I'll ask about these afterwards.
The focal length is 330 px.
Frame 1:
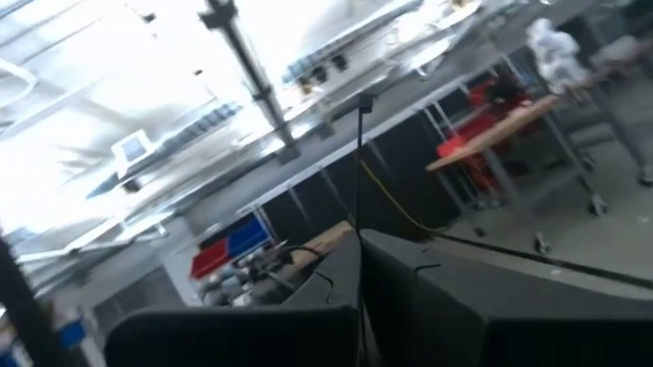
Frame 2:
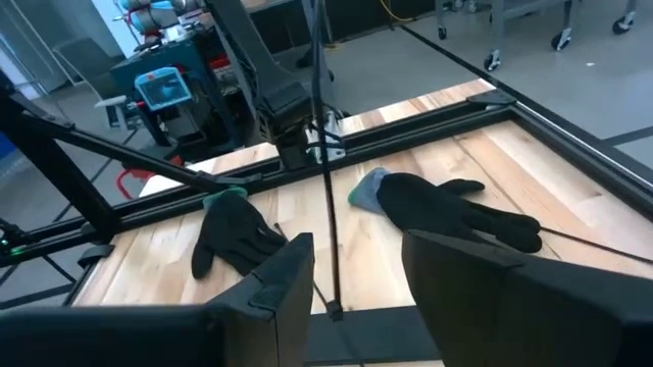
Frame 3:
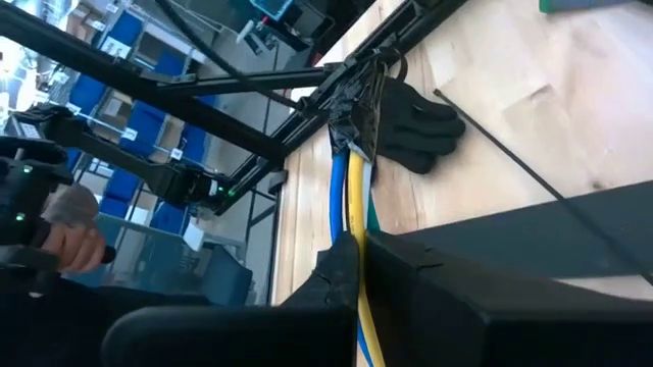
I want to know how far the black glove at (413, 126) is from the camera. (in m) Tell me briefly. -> About 0.34 m.
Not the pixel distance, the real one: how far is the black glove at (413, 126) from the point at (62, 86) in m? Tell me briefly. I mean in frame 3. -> ~3.55 m
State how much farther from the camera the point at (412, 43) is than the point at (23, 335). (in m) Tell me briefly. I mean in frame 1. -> 4.14 m behind.
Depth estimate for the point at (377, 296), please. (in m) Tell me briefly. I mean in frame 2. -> It's roughly 0.35 m from the lens.
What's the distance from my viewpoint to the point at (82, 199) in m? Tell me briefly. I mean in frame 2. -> Looks like 0.54 m.
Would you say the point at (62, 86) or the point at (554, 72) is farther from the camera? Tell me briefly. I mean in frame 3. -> The point at (62, 86) is further.
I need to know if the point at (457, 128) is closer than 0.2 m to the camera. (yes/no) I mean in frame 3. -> No.
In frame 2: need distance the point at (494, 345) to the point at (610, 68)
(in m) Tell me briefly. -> About 2.88 m, straight-line.
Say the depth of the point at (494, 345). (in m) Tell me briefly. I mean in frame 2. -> The camera is 0.07 m from the point at (494, 345).
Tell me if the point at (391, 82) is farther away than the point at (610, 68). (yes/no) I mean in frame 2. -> Yes.
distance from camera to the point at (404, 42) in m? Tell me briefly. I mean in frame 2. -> 3.62 m, roughly.
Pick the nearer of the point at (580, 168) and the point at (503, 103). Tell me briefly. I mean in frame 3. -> Closer: the point at (580, 168)
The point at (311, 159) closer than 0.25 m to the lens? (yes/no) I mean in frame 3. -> No.
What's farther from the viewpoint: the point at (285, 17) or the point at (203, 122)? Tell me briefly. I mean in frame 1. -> It's the point at (203, 122).
